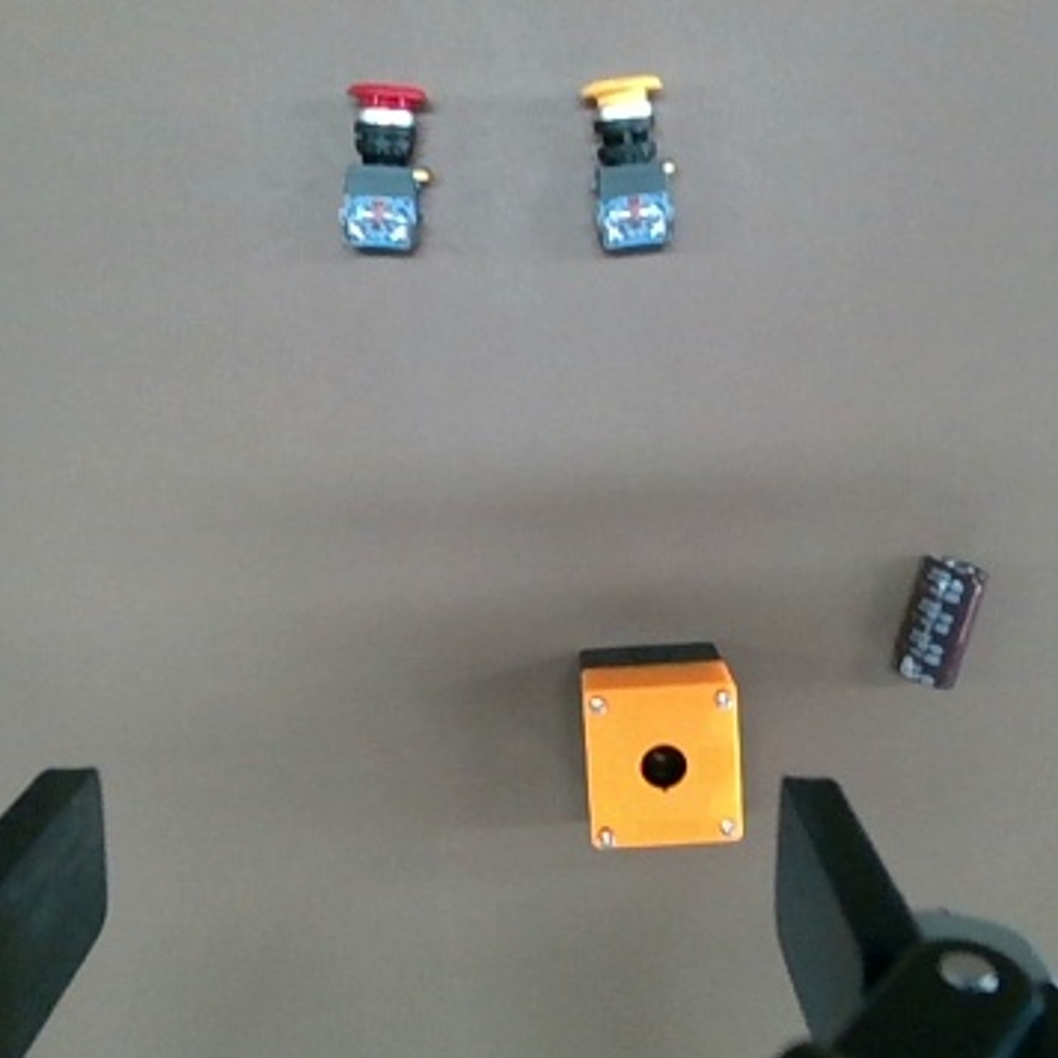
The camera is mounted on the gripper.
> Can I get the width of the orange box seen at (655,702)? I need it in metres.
roughly 0.070 m
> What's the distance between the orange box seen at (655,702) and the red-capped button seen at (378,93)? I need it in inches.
roughly 12.3 in
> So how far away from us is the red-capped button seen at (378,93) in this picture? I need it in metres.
roughly 0.543 m
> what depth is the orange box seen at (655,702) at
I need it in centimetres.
roughly 53.4 cm
